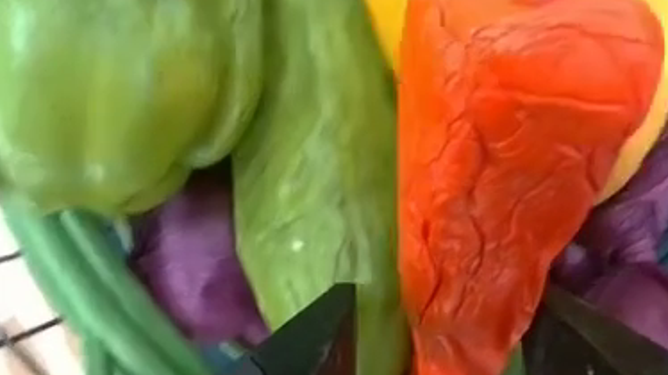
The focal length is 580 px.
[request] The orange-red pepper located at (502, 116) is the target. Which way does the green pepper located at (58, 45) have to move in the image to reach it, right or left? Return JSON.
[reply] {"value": "right"}
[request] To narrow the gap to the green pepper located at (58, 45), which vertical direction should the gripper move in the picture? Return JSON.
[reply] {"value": "up"}
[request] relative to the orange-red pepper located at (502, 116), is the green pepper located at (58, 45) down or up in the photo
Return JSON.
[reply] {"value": "up"}
